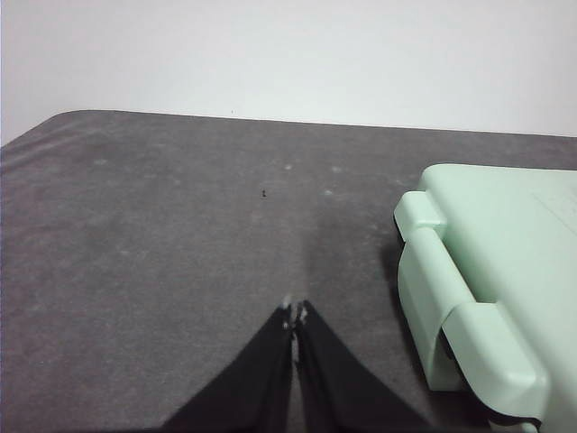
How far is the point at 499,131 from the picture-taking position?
2.382 ft

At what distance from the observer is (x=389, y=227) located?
42.3 centimetres

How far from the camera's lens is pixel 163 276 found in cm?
33.4

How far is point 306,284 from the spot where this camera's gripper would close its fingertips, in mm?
216

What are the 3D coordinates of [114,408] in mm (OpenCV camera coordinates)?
(-102, 108, 233)

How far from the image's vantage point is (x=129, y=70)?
0.664 meters

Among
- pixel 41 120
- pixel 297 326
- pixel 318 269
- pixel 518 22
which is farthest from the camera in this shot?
pixel 41 120

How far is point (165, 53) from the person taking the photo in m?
0.651

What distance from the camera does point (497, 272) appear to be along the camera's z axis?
221mm

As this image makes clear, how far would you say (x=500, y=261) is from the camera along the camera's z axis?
22.7 cm

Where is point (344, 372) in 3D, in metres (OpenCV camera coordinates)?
(0.010, 0.030, 0.080)

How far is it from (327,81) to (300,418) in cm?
55.9

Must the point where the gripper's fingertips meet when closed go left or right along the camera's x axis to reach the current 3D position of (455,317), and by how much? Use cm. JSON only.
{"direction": "right", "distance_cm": 8.2}

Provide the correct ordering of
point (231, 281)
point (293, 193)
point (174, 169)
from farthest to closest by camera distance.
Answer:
point (174, 169) > point (293, 193) > point (231, 281)

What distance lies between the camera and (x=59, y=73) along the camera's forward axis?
66.4 centimetres

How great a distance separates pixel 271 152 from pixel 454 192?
0.333 m

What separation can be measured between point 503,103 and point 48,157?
0.700m

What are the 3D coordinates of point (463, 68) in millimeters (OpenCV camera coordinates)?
(273, -242, 669)

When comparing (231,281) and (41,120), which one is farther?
(41,120)

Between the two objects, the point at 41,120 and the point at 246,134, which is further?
the point at 41,120

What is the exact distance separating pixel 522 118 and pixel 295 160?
43.2cm

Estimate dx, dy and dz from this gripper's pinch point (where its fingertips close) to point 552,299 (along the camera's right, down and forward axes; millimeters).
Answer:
(124, 10, 77)

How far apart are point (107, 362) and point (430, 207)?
0.239 metres

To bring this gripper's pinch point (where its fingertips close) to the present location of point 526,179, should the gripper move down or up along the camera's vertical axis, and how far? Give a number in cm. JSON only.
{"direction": "up", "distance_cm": 5.9}

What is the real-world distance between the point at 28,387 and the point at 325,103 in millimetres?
581

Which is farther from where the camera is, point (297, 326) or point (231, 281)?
point (231, 281)

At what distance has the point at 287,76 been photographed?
0.671 meters
